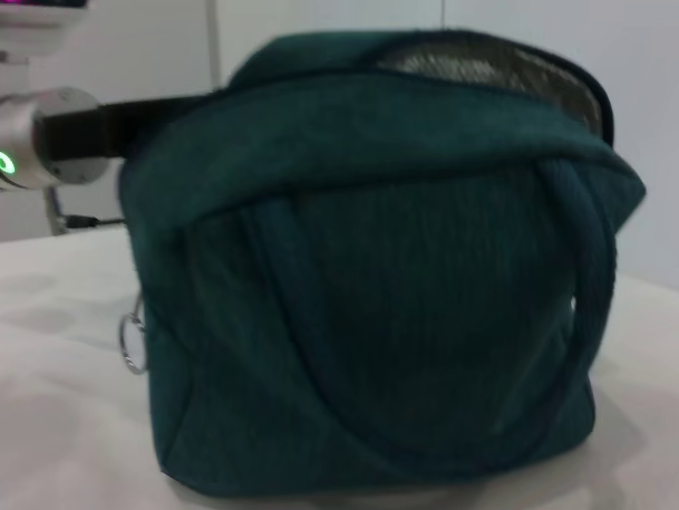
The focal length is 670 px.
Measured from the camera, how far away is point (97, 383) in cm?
45.4

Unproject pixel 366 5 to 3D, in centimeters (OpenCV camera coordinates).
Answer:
(3.4, -32.1, 87.2)

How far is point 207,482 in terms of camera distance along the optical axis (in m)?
0.322

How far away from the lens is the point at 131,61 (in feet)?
4.447

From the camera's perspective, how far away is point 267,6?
1.128m

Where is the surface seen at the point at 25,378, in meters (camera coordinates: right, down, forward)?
(-0.211, 0.083, 0.459)

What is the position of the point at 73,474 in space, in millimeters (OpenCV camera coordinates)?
(-140, 115, 359)

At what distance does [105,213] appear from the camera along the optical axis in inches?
57.00

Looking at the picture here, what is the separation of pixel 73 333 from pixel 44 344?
0.99 inches

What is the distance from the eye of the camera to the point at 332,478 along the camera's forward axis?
31.0 centimetres

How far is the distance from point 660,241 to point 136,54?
110.5cm

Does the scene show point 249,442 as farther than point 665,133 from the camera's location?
No

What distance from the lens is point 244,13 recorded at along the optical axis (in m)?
1.211

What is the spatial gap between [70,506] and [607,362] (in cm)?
34.2

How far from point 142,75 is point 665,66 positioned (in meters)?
1.086

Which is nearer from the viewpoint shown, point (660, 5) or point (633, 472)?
point (633, 472)

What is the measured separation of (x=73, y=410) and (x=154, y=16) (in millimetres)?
1100

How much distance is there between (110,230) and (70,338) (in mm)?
301

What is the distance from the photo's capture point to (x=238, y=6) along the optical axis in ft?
4.032

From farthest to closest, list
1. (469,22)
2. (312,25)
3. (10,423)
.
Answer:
(312,25), (469,22), (10,423)

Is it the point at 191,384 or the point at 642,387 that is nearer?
the point at 191,384

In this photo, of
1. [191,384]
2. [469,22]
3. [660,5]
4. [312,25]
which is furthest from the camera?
[312,25]

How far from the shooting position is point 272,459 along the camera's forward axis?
0.995 feet
